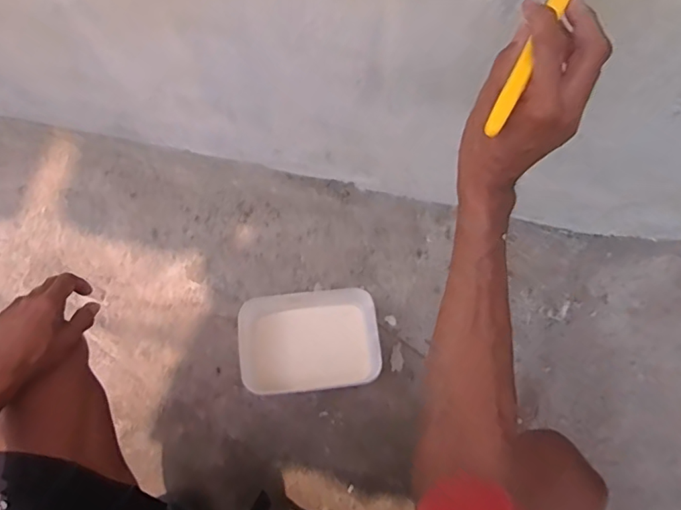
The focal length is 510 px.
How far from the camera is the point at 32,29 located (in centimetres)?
66.1

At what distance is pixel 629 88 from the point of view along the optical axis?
0.561 m

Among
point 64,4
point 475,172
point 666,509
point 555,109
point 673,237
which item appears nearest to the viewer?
point 555,109

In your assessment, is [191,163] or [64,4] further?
[191,163]

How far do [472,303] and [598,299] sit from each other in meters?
0.553

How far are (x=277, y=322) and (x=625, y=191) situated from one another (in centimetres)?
53.9

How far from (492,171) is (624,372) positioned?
1.860 feet

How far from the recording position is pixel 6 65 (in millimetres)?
752

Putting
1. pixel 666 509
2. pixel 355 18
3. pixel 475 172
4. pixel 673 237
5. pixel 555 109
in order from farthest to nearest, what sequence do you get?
pixel 673 237 > pixel 666 509 > pixel 355 18 > pixel 475 172 > pixel 555 109

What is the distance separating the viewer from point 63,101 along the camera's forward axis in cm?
79.5

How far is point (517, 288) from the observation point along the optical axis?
865mm

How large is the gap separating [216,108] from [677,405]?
0.802 meters

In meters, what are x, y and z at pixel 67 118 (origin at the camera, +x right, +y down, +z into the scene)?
(-0.467, -0.234, 0.840)

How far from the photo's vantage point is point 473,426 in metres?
0.390

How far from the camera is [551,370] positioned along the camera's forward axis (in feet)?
2.724

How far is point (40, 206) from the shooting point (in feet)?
2.845

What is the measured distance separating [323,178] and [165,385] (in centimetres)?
42.9

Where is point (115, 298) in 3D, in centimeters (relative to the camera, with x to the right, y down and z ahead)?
(-37.4, 7.3, 82.4)

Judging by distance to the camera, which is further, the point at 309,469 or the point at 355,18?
the point at 309,469

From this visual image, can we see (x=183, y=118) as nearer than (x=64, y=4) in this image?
No

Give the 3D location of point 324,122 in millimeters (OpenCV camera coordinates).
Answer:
(-24, -189, 725)

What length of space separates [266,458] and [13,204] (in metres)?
0.625

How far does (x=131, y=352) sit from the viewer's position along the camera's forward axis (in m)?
0.803
